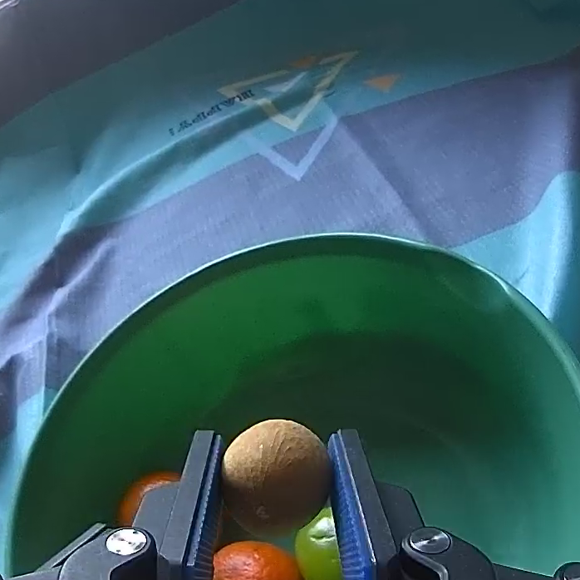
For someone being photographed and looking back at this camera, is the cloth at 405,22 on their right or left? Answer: Left.
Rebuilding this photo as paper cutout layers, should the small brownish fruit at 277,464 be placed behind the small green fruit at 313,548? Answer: No.
